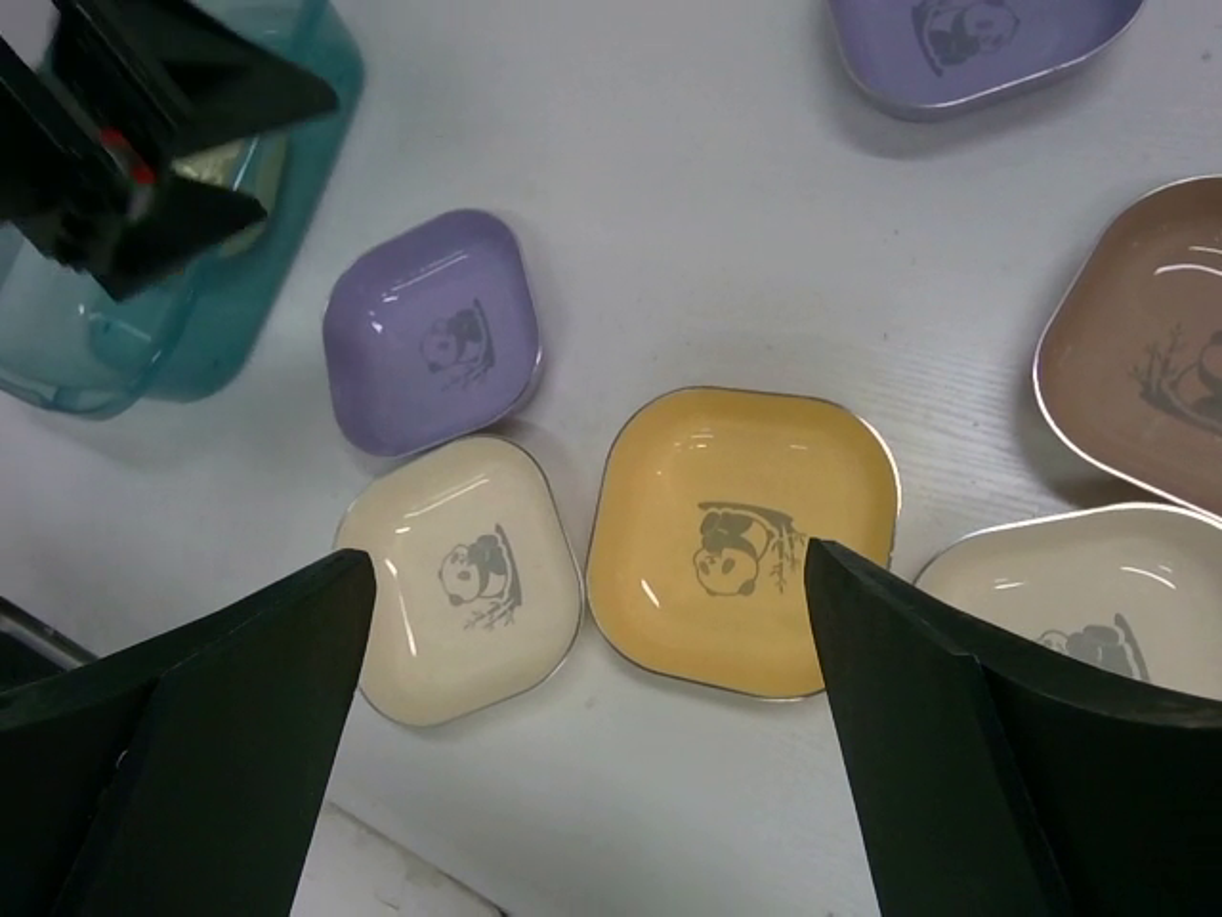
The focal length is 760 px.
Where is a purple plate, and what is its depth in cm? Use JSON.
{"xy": [430, 325], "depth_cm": 48.5}
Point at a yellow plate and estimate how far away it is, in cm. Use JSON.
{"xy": [722, 478], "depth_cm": 39.8}
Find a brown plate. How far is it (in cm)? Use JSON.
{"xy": [1131, 348], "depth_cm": 34.6}
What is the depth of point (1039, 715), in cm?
6.8
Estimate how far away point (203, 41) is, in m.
0.255
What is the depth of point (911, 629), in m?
0.096
